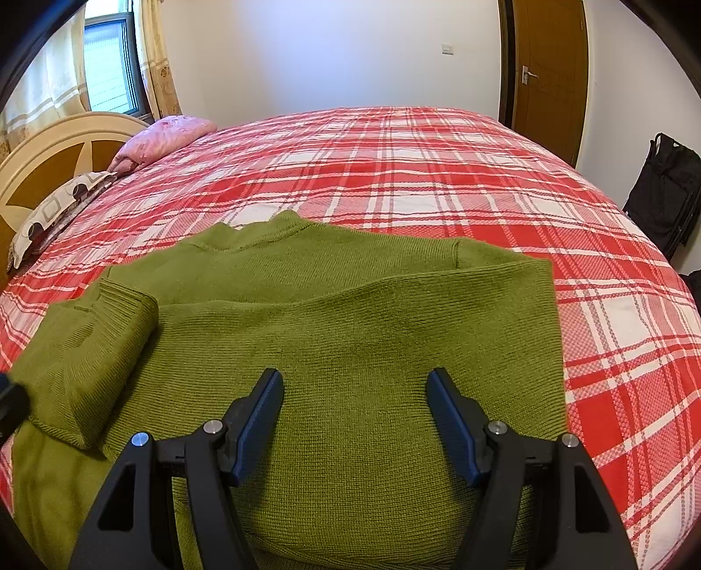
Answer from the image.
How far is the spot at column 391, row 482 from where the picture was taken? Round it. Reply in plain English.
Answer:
The photo places the spot at column 391, row 482 at a depth of 8 centimetres.
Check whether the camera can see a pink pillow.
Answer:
Yes
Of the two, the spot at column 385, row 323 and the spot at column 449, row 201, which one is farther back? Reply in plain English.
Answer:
Given the spot at column 385, row 323 and the spot at column 449, row 201, the farther one from the lens is the spot at column 449, row 201.
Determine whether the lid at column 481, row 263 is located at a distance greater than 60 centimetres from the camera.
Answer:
No lid in view, so I can't say.
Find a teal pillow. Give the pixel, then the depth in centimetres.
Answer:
I can't see the teal pillow here.
